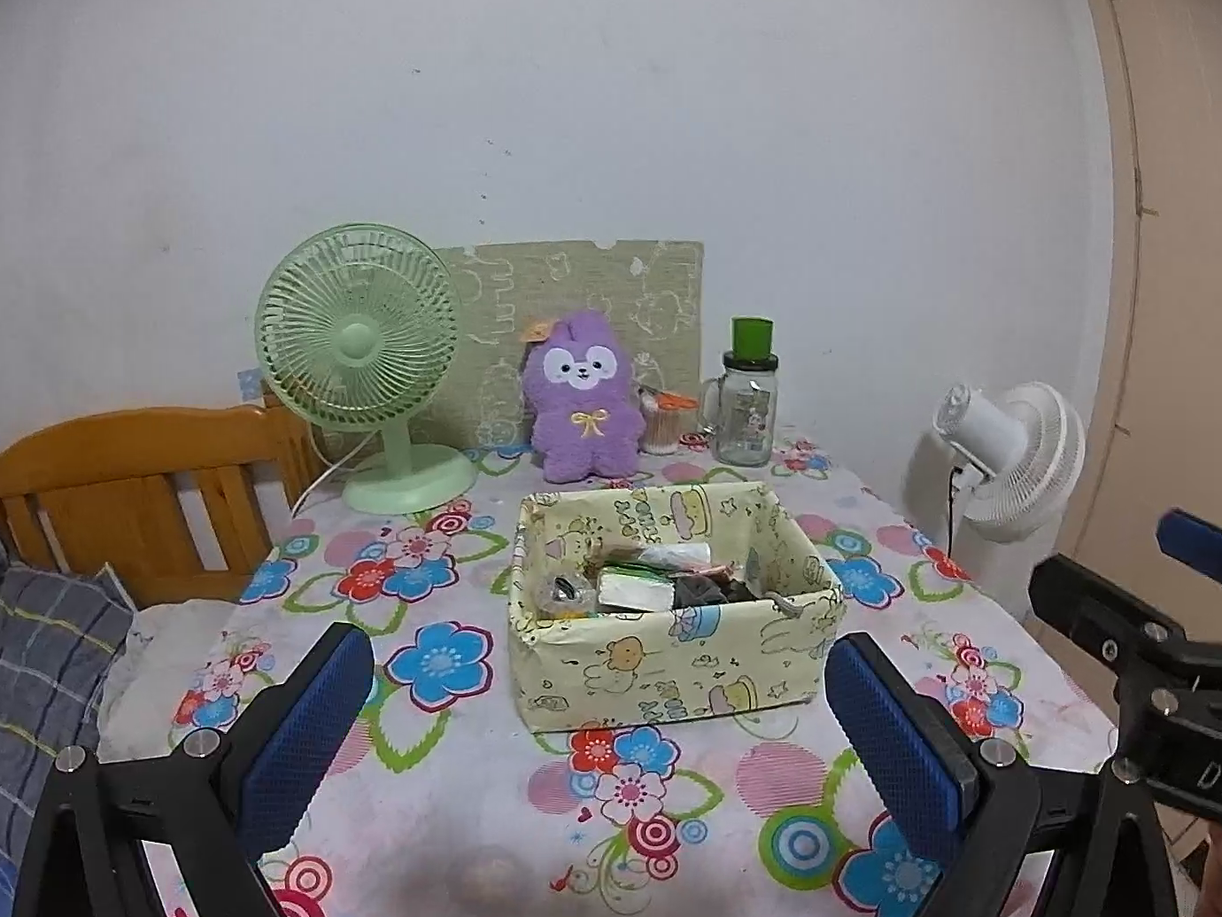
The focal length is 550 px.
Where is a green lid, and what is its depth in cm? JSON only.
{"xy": [752, 339], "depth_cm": 63.4}
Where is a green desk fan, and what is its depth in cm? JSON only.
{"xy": [364, 377], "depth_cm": 49.4}
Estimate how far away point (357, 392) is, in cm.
49.9
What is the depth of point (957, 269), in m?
0.766
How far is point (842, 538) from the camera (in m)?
0.524
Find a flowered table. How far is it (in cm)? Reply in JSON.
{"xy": [644, 811], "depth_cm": 26.8}
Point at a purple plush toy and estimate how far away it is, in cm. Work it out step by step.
Location: (588, 396)
Opposite edges: (527, 406), (636, 390)
Size in pixels = √((636 − 527)² + (406 − 390)²) = 110 px
Real size ≈ 13.7 cm
Distance = focal length × real size / size in pixels = 550 × 13.7 / 110 = 68.5 cm
